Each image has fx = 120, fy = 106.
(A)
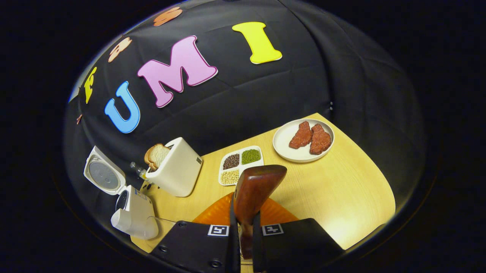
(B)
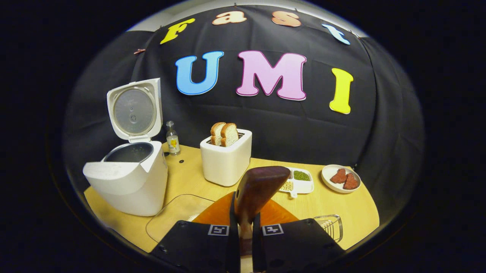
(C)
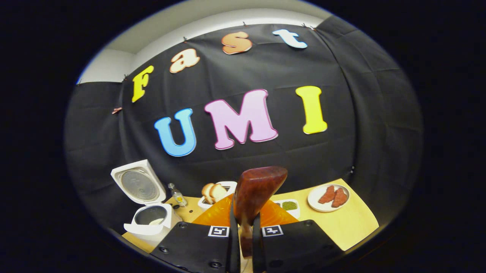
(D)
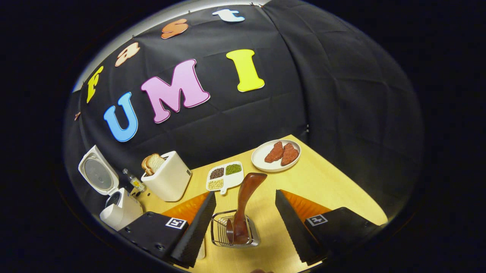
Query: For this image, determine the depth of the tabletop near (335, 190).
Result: About 23.6 centimeters.
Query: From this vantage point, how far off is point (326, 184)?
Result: It's 26.7 centimeters away.
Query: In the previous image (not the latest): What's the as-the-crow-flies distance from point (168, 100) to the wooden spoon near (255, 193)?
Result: Close to 83.8 centimeters.
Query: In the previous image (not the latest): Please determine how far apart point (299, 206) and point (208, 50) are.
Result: About 113.1 centimeters.
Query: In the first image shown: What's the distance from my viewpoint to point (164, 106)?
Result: About 48.4 centimeters from the camera.
